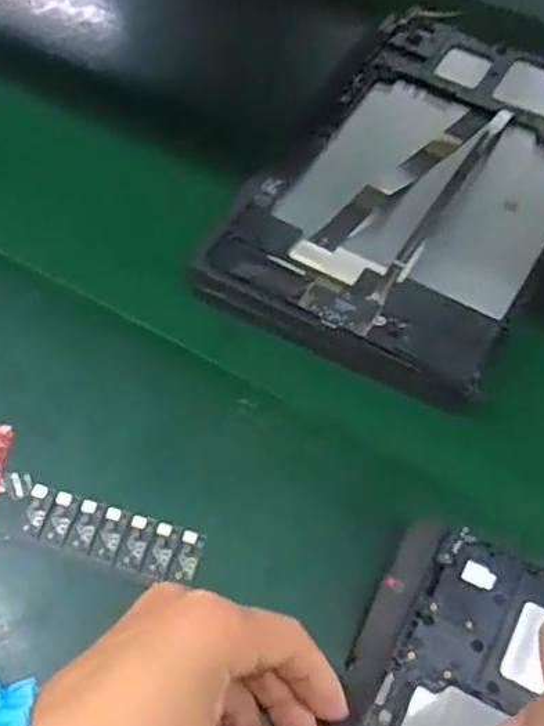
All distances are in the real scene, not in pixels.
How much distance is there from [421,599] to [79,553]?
14.6 cm

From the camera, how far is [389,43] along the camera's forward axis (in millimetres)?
500

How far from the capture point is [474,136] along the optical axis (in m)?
0.459

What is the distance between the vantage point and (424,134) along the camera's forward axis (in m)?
0.463

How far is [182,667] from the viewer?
0.230m

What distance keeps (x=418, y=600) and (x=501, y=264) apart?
0.602 feet

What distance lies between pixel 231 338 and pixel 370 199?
106mm

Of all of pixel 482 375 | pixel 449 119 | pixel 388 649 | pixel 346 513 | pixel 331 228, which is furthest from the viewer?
pixel 449 119

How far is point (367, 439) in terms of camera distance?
1.192ft

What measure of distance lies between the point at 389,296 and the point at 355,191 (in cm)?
7.2

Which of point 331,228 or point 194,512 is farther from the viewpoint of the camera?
point 331,228

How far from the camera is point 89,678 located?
23.2cm

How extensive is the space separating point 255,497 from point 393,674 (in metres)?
0.096

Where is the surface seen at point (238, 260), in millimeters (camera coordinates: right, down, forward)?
(-17, -50, 400)

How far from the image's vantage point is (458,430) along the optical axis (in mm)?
370

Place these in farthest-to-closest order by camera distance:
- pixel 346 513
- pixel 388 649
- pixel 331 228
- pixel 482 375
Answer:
pixel 331 228
pixel 482 375
pixel 346 513
pixel 388 649

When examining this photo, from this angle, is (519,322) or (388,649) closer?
(388,649)

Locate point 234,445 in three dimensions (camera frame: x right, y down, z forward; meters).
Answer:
(-0.017, 0.039, 0.362)

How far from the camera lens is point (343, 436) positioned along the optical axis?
365 millimetres

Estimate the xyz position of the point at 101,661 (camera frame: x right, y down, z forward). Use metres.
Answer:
(-0.053, 0.094, 0.236)

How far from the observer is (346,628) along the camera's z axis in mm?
306

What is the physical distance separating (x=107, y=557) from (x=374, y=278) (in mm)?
187

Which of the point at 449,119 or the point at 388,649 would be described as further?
the point at 449,119
